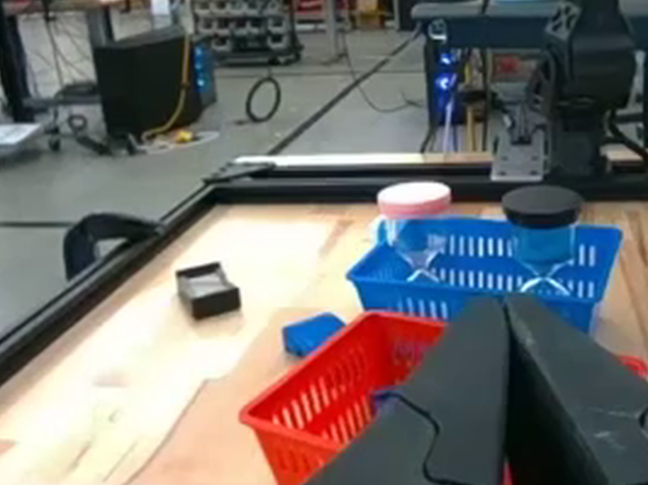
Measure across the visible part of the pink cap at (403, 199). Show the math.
True span: about 4.2 cm
Endpoints: (378, 199), (449, 199)
Span in pixels = 449 - 378 = 71 px
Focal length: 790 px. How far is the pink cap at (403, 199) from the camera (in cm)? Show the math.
Distance = focal length * true span / span in pixels = 790 * 4.2 / 71 = 46.7 cm
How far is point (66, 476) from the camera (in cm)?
39.4
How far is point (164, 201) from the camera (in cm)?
346.9
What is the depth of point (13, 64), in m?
4.281
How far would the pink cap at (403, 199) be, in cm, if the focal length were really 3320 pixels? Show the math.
Distance = focal length * true span / span in pixels = 3320 * 4.2 / 71 = 196.4 cm
